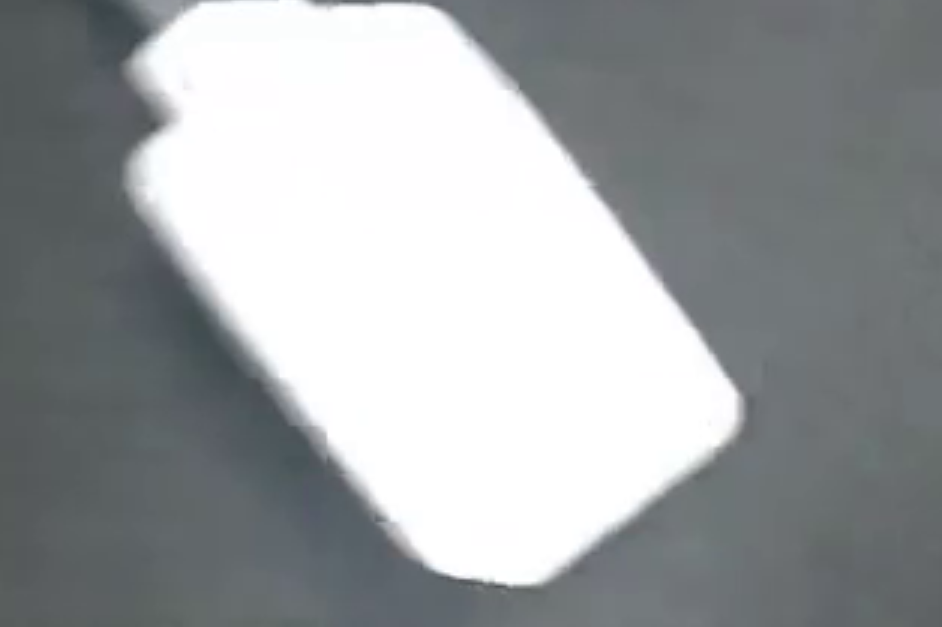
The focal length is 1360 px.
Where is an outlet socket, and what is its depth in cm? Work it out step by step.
Location: (433, 283)
Opposite edges: (262, 375), (563, 147)
Apparent size = √((563 - 262)² + (375 - 147)²) = 378 px
True size ≈ 3.9 cm
Depth = focal length × true size / apparent size = 1360 × 3.9 / 378 = 14.0 cm
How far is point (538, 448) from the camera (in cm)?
13.6
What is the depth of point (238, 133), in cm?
13.1
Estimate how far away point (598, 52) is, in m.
0.142
